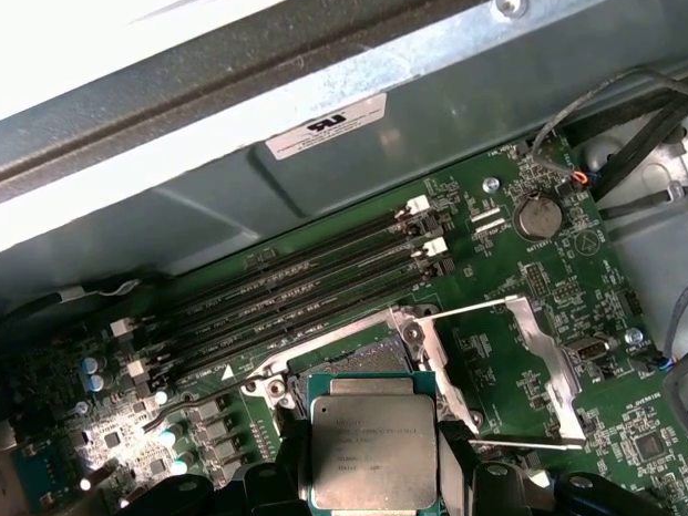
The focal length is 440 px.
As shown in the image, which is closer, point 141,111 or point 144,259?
point 141,111

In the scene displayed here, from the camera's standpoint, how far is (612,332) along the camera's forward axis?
0.210 meters

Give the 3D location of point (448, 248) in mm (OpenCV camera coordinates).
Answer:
(51, -5, 215)

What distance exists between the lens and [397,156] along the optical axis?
16.7 centimetres

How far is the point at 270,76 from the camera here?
0.068 m

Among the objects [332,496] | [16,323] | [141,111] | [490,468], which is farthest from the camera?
[16,323]

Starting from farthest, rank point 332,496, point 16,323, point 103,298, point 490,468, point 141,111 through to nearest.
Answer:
1. point 103,298
2. point 16,323
3. point 332,496
4. point 490,468
5. point 141,111

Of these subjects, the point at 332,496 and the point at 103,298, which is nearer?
the point at 332,496

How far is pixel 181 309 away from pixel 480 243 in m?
0.151

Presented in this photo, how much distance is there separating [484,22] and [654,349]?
0.681 ft

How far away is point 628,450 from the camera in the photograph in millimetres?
207

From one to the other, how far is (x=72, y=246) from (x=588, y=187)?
0.220 metres

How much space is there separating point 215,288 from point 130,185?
6.00 inches

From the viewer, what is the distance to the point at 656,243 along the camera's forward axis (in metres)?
0.225

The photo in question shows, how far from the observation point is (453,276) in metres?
0.214

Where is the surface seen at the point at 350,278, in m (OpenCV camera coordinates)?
(0.003, 0.010, 0.213)

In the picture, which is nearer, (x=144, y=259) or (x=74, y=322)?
(x=144, y=259)

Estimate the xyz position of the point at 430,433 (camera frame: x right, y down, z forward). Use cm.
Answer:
(2.8, 5.7, 14.1)

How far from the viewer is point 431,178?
0.216 m

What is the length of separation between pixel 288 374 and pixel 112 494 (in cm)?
10.7

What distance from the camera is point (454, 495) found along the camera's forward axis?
0.385ft

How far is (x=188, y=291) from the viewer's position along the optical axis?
0.217 metres

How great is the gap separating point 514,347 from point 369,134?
0.138m
